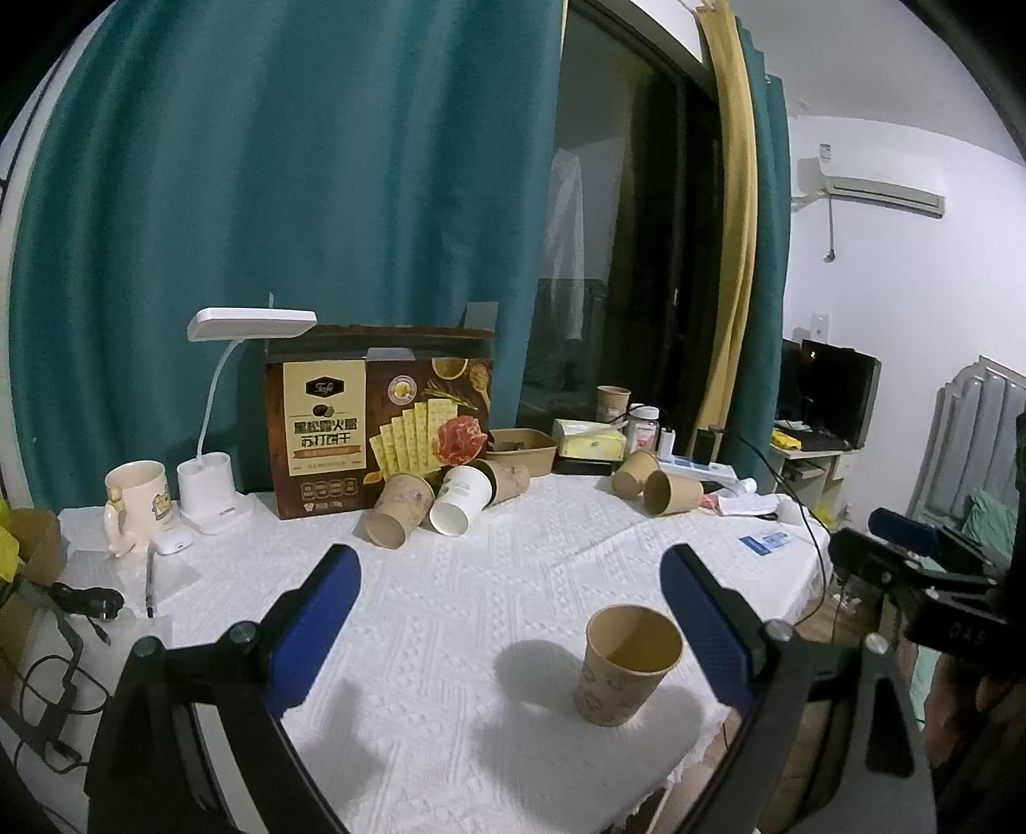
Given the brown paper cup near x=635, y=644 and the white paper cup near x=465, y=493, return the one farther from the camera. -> the white paper cup
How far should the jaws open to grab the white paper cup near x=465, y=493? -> about 5.8 centimeters
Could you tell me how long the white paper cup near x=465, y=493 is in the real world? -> about 10.1 centimeters
